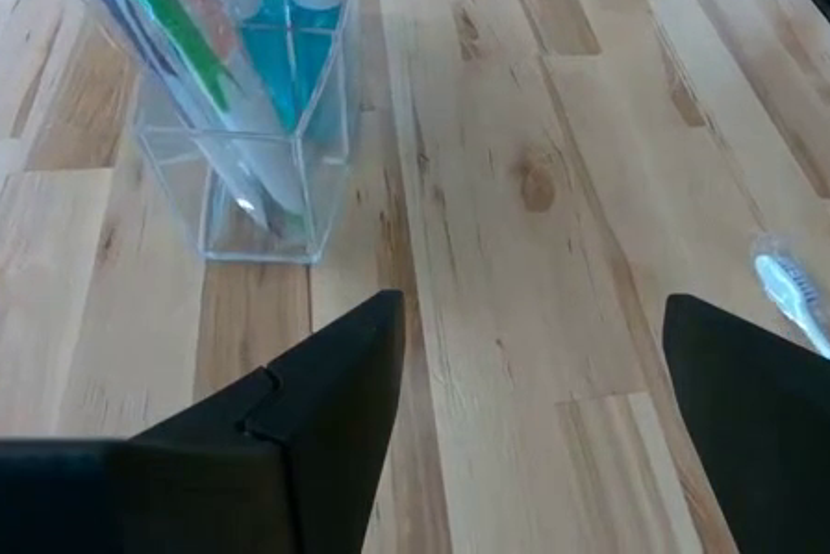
Operator: how far left-right is the toothbrush at column 790, row 288 relative to the hand
Robot: right by 131 mm
Operator: Determine the axial distance between the fingertips and the toothbrush at column 790, row 288.
Robot: about 154 mm
